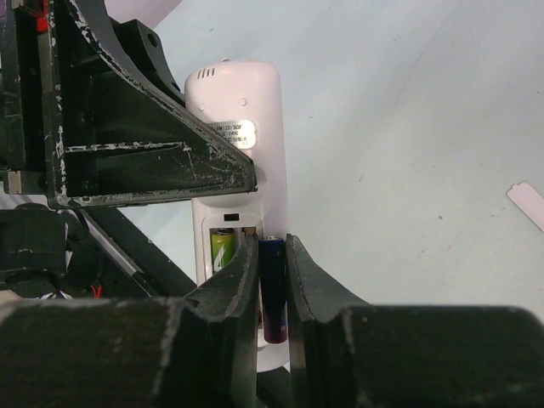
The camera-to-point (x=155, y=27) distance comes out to 62.2 centimeters.
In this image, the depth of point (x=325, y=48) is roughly 50.7 centimeters.
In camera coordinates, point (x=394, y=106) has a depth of 45.2 centimeters.
